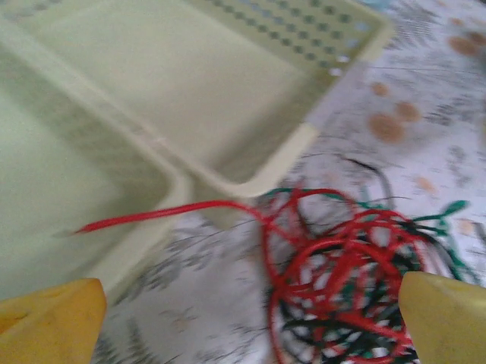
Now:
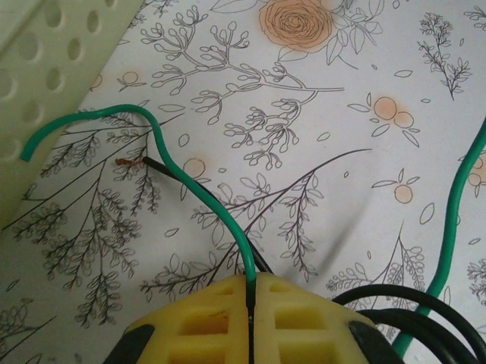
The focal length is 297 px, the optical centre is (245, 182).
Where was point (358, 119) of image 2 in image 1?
[407, 183]
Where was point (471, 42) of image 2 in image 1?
[475, 166]
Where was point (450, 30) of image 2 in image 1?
[465, 157]
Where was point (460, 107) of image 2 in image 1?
[461, 195]
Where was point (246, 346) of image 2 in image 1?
on the gripper
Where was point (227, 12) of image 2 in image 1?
[352, 113]
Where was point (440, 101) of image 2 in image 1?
[451, 189]
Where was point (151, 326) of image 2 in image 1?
on the gripper
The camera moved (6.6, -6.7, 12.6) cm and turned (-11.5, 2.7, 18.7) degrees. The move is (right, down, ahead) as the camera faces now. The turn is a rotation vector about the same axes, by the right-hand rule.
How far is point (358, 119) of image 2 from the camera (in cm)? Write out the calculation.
Match in image 1: (407, 183)
Lens distortion: small
Without the rotation = (407, 183) rotated by (11.5, -2.7, -18.7) degrees = (377, 73)
Disparity in y = 73 − 119 = -46 px
Pixels from centre = 73 − 182 = -109 px
Depth = (focal length × move down − pixels from centre × move ahead) ÷ disparity = (297 × (-6.7) − (-109) × 12.6) ÷ (-46) = (-1989.9 − (-1373.4)) ÷ (-46) = -616.5 ÷ (-46) = 13.4 cm
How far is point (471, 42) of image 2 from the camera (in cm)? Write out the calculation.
Match in image 1: (475, 166)
Lens distortion: small
Without the rotation = (475, 166) rotated by (11.5, -2.7, -18.7) degrees = (439, 34)
Disparity in x = 439 − 471 = -32 px
Pixels from centre = 439 − 245 = 194 px
Depth = (focal length × move right − pixels from centre × move ahead) ÷ disparity = (297 × 6.6 − 194 × 12.6) ÷ (-32) = (1960.2 − 2444.4) ÷ (-32) = -484.2 ÷ (-32) = 15.1 cm
